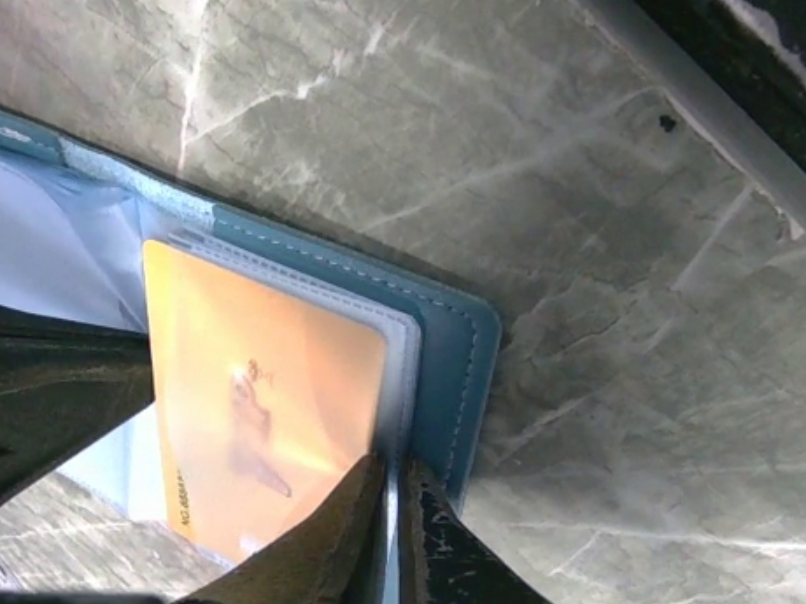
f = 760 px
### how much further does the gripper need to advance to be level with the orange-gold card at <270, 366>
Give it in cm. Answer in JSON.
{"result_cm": 1.6}

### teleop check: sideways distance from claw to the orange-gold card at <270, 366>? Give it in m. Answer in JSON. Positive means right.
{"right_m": -0.025}

